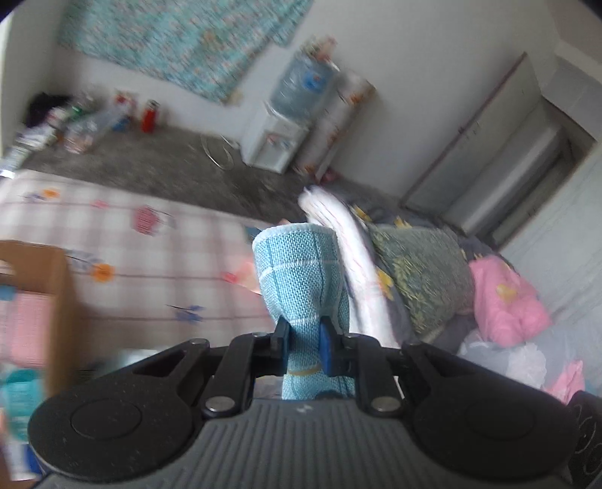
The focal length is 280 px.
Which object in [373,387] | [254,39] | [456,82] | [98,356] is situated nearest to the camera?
[373,387]

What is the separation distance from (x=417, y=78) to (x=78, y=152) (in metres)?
2.029

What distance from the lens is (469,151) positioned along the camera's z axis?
2.033 m

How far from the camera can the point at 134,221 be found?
1.350 ft

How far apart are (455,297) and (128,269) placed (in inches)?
27.03

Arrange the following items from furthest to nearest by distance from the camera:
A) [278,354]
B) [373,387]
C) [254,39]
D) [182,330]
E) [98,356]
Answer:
[254,39], [182,330], [98,356], [278,354], [373,387]

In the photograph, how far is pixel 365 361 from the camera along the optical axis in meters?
0.083

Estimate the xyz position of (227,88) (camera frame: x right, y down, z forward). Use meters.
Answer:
(-0.417, -0.961, 1.335)

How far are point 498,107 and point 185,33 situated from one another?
92.40 inches

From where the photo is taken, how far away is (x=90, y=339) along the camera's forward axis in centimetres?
26.5

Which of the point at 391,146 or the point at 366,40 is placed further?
the point at 391,146

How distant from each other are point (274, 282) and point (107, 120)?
1537 mm

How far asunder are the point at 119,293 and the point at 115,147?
123.3 cm

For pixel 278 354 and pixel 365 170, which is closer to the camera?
pixel 278 354

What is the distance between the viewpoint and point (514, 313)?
1.934ft

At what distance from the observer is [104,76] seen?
1027 mm

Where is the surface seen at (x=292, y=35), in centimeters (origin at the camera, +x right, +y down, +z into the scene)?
(-5.1, -121.2, 117.2)

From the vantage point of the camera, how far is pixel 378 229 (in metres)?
0.614

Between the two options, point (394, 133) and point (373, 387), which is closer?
point (373, 387)

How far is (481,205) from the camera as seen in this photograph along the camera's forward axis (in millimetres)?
2794

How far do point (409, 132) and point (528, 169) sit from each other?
1.808m

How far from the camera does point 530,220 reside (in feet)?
6.080

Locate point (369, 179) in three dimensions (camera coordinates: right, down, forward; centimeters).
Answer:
(52.4, -62.2, 210.0)
